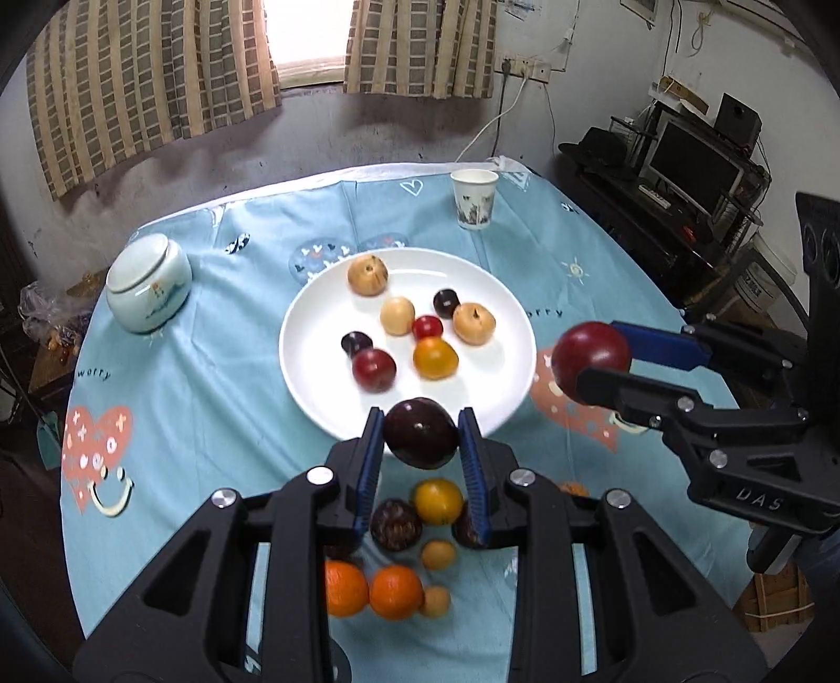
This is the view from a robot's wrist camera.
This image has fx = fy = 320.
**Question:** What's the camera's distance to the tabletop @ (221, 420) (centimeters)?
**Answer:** 26.1 centimeters

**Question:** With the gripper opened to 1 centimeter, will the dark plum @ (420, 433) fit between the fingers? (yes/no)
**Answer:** no

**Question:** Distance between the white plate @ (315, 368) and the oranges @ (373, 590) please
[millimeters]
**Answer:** 206 millimeters

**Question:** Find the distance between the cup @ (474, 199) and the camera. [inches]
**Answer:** 17.1 inches

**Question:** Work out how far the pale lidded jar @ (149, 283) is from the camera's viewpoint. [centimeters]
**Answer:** 28.1 centimeters

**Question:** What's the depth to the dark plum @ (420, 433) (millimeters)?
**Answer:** 107 millimeters

